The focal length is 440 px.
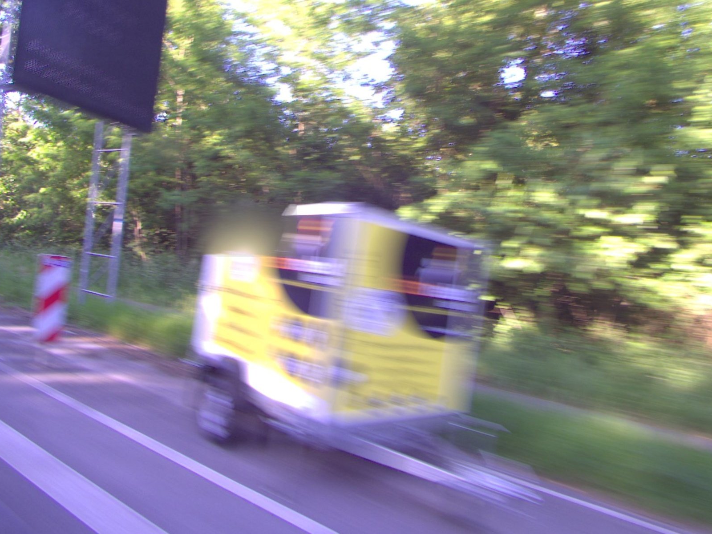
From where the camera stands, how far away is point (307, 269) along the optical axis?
319 cm

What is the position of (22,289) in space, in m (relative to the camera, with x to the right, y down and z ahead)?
(-7.59, 0.49, 10.03)

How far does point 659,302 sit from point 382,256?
7831 mm

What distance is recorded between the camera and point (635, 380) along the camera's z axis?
24.2 feet

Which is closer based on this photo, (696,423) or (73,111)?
(696,423)

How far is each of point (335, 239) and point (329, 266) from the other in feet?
0.60

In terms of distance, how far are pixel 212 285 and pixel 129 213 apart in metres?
18.5

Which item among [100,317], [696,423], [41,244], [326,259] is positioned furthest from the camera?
[41,244]

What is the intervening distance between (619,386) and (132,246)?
1967 centimetres

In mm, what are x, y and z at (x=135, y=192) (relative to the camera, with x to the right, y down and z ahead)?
(-8281, -2679, 16612)

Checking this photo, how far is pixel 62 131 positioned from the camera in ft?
53.3

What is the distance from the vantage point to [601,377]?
25.4ft

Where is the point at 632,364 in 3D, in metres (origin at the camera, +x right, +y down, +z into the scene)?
(5.36, 1.82, 8.45)

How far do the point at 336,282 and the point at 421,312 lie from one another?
34.9 inches

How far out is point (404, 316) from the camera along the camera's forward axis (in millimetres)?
3284

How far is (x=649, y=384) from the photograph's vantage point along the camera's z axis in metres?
7.67

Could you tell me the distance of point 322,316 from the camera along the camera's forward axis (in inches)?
116

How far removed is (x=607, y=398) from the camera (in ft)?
23.2

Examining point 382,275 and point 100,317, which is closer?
point 382,275

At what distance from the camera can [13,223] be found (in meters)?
24.2

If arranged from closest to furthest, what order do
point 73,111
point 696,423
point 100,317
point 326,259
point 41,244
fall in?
1. point 326,259
2. point 696,423
3. point 73,111
4. point 100,317
5. point 41,244

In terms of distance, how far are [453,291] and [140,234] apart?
18199 millimetres

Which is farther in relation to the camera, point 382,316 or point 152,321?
point 152,321
